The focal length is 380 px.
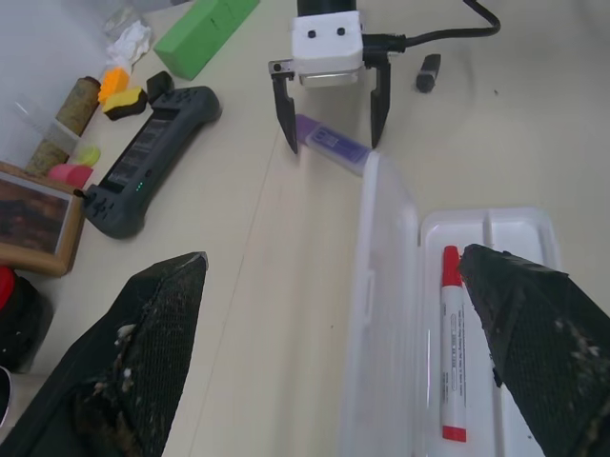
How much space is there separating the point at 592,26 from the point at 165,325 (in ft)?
1.429

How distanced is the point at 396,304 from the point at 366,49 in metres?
0.178

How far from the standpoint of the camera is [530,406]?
72 millimetres

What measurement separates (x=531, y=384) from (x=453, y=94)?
1.120 feet

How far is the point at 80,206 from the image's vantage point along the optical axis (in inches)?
18.83

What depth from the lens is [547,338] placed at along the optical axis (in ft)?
0.221

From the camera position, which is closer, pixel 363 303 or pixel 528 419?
pixel 528 419

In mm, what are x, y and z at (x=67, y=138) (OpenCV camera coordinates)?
(-351, -135, 553)

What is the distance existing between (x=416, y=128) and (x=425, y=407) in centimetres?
24.2

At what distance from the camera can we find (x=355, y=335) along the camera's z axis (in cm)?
18.5

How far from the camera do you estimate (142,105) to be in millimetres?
584

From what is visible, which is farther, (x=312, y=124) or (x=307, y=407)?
(x=312, y=124)

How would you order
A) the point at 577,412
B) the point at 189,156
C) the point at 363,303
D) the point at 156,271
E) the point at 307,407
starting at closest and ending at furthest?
1. the point at 577,412
2. the point at 156,271
3. the point at 363,303
4. the point at 307,407
5. the point at 189,156

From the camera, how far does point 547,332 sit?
0.067 meters

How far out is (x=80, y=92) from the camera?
0.637m

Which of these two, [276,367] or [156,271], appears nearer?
[156,271]

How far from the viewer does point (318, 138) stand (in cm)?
38.6

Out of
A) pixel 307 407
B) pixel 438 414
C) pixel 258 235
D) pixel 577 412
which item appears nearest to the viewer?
pixel 577 412

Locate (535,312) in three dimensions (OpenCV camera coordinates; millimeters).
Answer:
(44, 16, 71)

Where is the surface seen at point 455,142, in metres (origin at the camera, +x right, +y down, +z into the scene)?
(0.133, -0.077, 0.332)

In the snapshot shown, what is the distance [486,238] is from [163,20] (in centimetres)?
71.8

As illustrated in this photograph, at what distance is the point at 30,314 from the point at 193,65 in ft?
1.309

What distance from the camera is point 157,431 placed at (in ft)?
0.223
